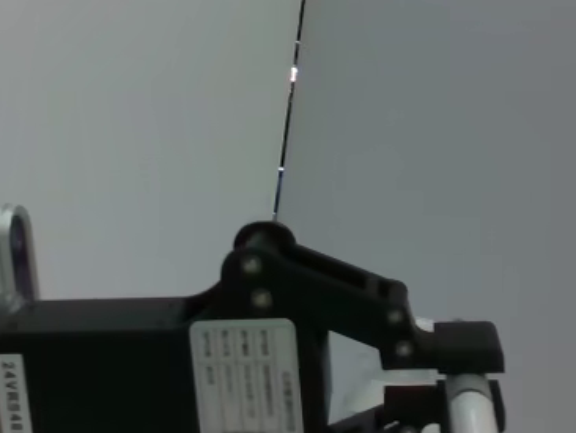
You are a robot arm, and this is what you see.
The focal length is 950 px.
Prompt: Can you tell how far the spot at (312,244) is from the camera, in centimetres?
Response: 83.5

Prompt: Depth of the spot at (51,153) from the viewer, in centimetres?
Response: 77.6

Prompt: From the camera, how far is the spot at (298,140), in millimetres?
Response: 870

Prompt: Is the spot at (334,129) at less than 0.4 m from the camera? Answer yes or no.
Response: no

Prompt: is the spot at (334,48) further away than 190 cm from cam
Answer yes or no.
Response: no

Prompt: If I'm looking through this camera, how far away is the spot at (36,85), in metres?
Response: 0.765

